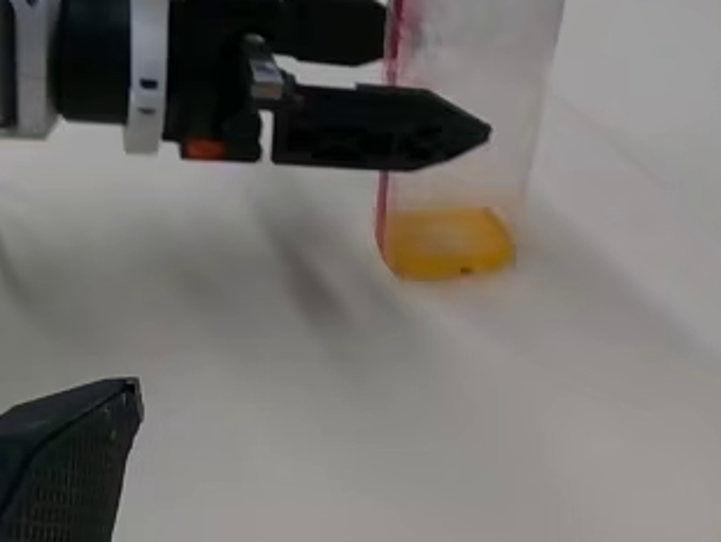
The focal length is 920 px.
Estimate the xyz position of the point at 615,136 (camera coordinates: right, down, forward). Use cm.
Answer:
(13.1, -6.9, 47.7)

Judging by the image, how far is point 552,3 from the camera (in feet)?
1.082

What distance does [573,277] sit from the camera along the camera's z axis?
0.382 m

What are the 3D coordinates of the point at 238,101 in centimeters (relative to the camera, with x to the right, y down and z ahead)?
(-4.2, -5.9, 32.1)

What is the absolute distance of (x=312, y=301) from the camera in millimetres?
359

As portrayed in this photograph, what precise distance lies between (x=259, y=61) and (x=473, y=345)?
0.129 metres

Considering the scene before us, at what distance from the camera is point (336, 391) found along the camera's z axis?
32.1 cm

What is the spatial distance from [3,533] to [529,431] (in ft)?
0.863

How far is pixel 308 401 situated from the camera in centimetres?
31.7

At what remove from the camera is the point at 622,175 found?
1.473 ft

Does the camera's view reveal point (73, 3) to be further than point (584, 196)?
No

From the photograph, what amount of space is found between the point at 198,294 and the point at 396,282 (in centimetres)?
7.9

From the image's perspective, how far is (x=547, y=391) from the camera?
0.328 m

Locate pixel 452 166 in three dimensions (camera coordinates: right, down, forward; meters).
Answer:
(0.035, -0.040, 0.358)

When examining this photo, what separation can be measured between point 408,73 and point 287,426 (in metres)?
0.134

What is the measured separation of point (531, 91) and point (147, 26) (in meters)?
0.143

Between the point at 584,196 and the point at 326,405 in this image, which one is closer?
the point at 326,405

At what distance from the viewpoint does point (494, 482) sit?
293 millimetres

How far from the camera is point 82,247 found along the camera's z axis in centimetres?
37.7

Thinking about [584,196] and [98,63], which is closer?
[98,63]

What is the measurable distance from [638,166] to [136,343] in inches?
10.33
